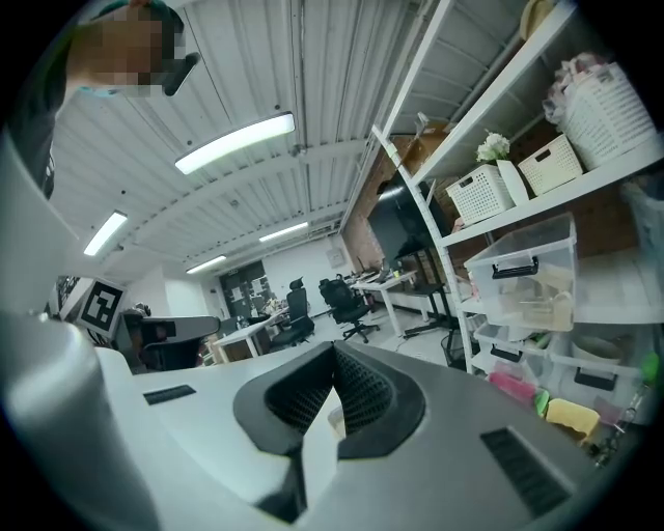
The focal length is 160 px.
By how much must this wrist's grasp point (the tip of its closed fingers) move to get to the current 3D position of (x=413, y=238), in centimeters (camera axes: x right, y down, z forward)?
(75.7, -31.6, 126.9)

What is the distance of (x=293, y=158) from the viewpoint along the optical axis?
6.208 ft

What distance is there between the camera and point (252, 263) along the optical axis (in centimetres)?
462.1

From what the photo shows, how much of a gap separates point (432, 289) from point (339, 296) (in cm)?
174.5

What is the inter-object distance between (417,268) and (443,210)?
87.6 centimetres

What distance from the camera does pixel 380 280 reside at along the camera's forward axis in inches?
86.43

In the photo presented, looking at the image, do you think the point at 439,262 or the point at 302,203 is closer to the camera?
the point at 439,262

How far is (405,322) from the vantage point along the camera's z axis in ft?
7.46

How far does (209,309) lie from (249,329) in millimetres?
2930

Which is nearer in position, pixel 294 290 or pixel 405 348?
pixel 405 348

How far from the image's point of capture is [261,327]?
2.34 metres

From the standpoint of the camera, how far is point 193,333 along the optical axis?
146 mm

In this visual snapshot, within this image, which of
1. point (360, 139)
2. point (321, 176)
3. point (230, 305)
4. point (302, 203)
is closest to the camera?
point (360, 139)

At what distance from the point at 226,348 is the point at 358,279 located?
2773 millimetres

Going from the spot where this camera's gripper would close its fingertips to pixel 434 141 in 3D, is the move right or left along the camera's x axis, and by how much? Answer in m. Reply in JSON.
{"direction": "right", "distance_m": 0.576}

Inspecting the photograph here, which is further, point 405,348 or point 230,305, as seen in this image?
point 230,305

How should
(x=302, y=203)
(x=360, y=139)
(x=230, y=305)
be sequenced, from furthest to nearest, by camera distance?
(x=230, y=305) → (x=302, y=203) → (x=360, y=139)

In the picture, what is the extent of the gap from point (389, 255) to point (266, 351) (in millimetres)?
3244

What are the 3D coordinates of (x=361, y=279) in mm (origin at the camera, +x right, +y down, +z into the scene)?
(602, 290, 3332)

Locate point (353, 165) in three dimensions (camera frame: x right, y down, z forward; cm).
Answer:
(37.1, -188.6, 265.0)

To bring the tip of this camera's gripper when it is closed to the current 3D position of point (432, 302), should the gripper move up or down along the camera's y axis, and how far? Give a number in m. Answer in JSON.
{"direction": "down", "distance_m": 0.351}

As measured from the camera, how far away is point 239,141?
1098 mm

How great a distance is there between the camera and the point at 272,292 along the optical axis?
14.963ft

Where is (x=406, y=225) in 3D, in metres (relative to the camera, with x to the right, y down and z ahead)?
(0.691, -0.385, 1.397)

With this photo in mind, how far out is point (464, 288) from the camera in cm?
139.5

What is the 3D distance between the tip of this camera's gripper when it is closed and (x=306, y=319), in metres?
2.13

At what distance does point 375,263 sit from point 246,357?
10.480ft
